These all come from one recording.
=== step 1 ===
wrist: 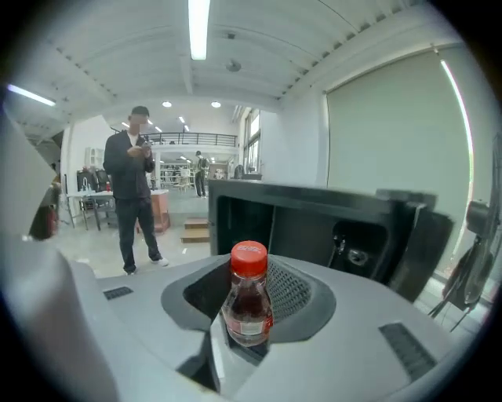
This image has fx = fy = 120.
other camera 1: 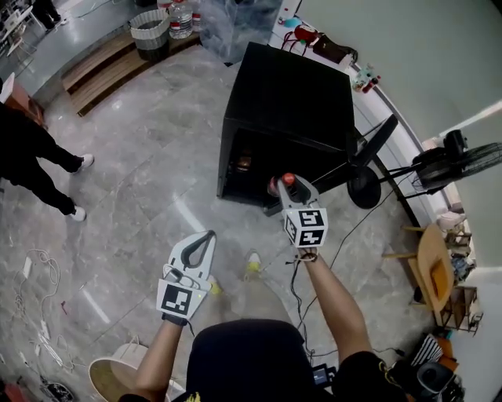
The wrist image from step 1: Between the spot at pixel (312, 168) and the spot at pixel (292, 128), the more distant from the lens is the spot at pixel (292, 128).
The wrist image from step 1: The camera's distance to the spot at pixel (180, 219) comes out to 2.26 m.
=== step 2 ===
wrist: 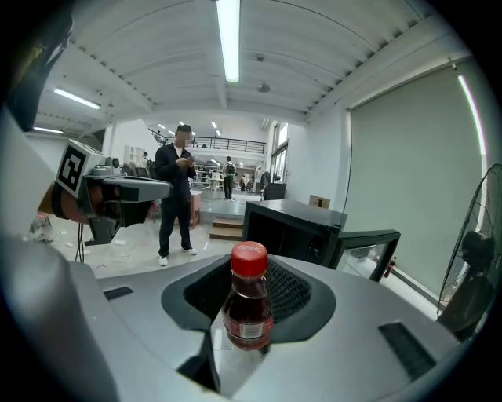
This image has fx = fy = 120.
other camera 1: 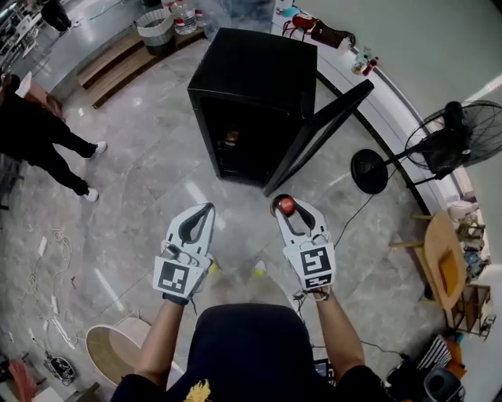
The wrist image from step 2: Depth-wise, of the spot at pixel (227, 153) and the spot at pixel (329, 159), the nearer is the spot at pixel (329, 159).
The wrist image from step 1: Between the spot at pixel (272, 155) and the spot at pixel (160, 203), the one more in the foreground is the spot at pixel (160, 203).
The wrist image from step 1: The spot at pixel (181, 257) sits 1.34 m from the camera.
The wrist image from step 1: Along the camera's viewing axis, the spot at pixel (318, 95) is 1.40 m out.
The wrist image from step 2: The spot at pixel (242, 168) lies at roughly 5.40 m from the camera.
